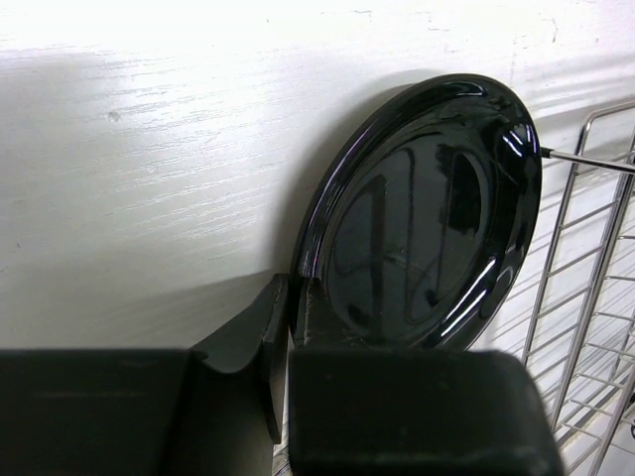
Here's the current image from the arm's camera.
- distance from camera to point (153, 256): 124 mm
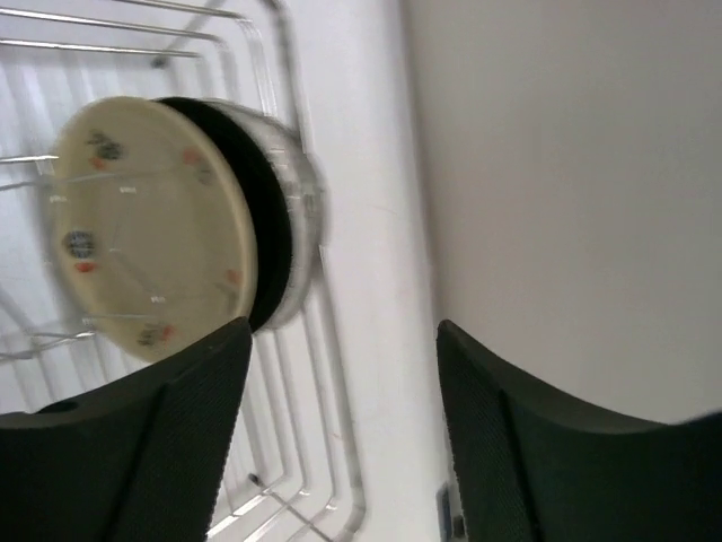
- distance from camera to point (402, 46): 532 mm
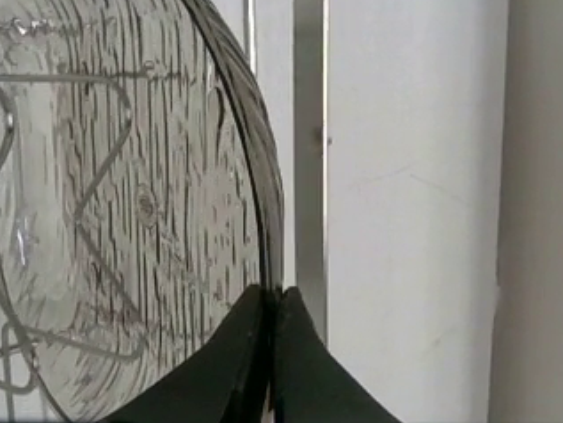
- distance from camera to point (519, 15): 458 mm
